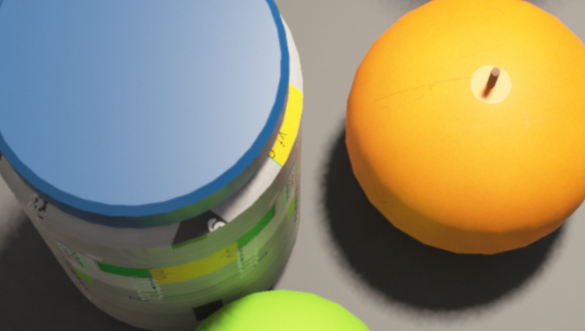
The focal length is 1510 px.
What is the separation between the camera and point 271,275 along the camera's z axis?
439mm

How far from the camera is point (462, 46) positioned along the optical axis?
0.409m

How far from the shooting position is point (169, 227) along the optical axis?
0.342 meters

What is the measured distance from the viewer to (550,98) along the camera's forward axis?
405mm

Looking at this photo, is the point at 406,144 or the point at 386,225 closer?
the point at 406,144

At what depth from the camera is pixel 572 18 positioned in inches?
19.03

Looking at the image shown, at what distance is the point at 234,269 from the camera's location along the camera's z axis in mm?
393

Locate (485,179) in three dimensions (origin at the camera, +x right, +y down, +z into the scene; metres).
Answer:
(0.051, 0.004, 0.404)

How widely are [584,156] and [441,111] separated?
0.042m

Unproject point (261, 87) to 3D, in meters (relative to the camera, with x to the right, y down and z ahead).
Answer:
(-0.007, -0.017, 0.334)

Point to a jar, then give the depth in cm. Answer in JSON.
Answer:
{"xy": [148, 119], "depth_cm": 33.2}

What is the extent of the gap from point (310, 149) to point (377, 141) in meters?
0.059

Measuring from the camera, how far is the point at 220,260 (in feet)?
1.232

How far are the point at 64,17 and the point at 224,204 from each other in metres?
0.056

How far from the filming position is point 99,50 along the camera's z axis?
1.103ft
